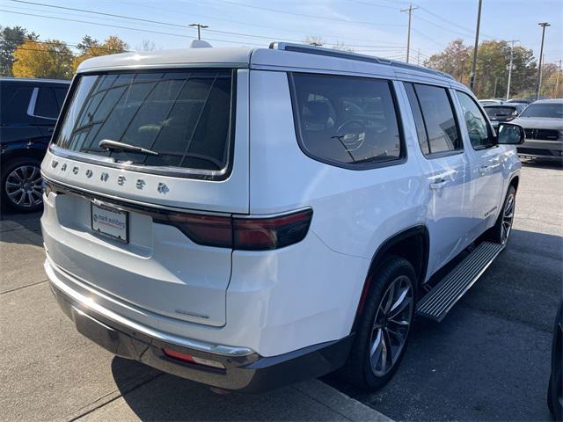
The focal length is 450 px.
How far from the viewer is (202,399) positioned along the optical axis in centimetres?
269

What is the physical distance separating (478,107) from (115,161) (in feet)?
12.7

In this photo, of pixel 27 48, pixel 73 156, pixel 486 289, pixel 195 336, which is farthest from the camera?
pixel 27 48

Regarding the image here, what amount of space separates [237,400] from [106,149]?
163 centimetres

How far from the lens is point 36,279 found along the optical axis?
14.6ft

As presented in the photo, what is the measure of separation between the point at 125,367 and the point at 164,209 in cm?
153

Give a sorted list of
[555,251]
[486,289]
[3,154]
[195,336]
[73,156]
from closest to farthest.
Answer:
[195,336] → [73,156] → [486,289] → [555,251] → [3,154]

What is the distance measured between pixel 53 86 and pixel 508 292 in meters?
7.16

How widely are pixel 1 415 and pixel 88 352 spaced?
684 millimetres

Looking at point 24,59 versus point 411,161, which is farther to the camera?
point 24,59

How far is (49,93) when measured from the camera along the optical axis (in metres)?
7.27

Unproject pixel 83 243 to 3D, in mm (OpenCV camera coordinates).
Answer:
(-1080, 175, 2465)

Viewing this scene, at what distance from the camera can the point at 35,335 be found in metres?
3.41

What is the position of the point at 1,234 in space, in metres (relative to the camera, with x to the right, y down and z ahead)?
(-3.64, 0.30, 5.88)

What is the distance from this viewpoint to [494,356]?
10.7ft

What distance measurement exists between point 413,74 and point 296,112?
5.21 feet

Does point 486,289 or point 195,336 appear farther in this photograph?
point 486,289

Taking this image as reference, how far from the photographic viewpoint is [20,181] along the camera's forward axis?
22.4ft

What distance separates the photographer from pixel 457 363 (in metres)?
3.17

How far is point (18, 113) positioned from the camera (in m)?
6.86

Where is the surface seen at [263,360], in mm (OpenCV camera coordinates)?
(-80, 669, 2020)

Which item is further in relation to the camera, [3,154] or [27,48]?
[27,48]

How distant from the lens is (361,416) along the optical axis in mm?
2562
